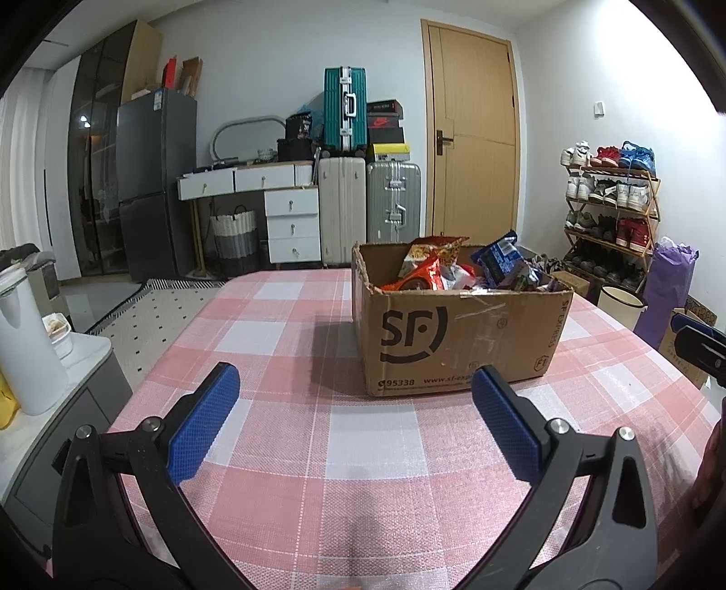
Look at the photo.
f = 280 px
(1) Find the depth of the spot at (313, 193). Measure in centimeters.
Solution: 181.2 centimeters.
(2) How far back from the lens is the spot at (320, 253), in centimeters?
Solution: 197.0 centimeters.
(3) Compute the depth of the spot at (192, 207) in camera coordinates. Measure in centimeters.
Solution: 186.8 centimeters.
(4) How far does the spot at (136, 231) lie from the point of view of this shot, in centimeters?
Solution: 177.4 centimeters.
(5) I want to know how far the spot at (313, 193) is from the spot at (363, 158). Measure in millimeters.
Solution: 434 millimeters.
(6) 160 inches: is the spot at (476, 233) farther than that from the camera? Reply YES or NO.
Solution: NO.
